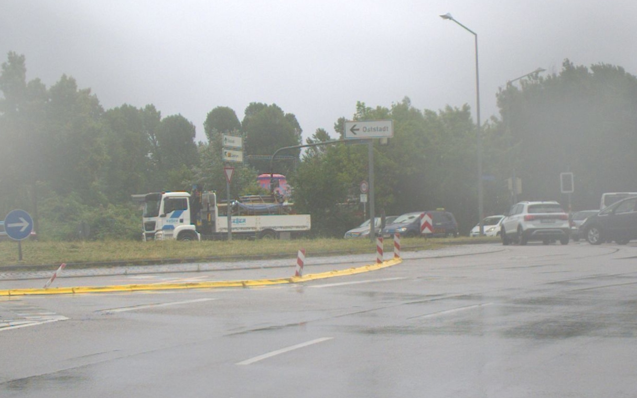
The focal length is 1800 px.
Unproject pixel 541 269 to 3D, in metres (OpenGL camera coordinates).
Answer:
(4.15, -1.30, -33.61)

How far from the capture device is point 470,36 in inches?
1790

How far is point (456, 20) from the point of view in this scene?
1788 inches

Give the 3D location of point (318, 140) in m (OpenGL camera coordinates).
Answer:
(0.00, 1.49, -45.76)

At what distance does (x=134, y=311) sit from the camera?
23281mm

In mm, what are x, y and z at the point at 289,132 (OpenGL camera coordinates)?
(-740, 1677, -45680)

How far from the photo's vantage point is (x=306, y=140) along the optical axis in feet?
151

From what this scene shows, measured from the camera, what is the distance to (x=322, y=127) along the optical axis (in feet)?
151

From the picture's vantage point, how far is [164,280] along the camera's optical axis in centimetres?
3116

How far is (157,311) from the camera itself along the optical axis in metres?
23.2

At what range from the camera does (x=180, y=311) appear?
23292 mm

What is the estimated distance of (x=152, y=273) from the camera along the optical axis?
32.8m
